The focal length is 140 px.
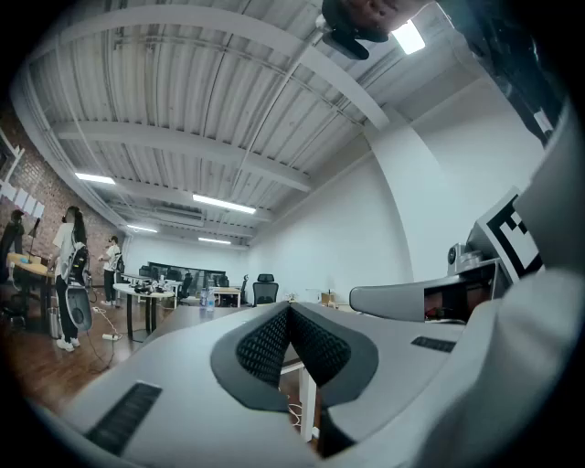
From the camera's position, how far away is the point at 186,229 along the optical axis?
4383mm

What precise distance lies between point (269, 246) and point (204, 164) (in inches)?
106.28

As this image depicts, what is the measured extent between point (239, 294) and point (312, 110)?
162.52 inches

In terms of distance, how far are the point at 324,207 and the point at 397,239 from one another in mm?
1383

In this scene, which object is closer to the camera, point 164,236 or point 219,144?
point 219,144

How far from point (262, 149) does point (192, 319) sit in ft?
7.913

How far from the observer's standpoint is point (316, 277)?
7.551 ft

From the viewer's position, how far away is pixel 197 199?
219.9 centimetres

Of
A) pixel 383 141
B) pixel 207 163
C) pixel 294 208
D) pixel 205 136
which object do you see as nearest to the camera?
pixel 383 141

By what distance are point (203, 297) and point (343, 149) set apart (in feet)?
9.393

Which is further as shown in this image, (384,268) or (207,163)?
(207,163)

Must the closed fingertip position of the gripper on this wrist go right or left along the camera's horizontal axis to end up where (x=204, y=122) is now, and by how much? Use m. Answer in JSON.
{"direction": "left", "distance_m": 1.223}

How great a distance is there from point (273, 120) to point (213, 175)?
1.698 metres

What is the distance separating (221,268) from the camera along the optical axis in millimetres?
4802

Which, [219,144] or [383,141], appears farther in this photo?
[219,144]

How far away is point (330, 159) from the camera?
2.280 m

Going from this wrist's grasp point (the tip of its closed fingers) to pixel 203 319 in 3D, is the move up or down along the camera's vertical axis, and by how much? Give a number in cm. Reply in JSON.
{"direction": "down", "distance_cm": 64.2}

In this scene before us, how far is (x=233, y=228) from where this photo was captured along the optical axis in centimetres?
494.2

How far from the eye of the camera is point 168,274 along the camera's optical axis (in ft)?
13.437

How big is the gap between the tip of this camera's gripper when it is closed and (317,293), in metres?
1.638

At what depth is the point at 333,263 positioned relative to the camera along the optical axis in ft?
6.747

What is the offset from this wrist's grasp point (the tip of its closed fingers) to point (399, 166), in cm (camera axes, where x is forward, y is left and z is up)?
(102.6, -112.6, 72.6)

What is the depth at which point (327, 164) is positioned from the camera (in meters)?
2.329

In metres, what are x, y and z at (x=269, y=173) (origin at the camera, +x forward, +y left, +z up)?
(2.170, 0.360, 0.966)

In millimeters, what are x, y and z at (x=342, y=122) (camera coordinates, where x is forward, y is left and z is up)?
(1615, -741, 1566)

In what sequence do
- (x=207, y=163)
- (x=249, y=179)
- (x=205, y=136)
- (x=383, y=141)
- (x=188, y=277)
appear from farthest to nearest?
1. (x=188, y=277)
2. (x=249, y=179)
3. (x=207, y=163)
4. (x=205, y=136)
5. (x=383, y=141)

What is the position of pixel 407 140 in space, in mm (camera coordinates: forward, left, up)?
(1046, -1243, 975)
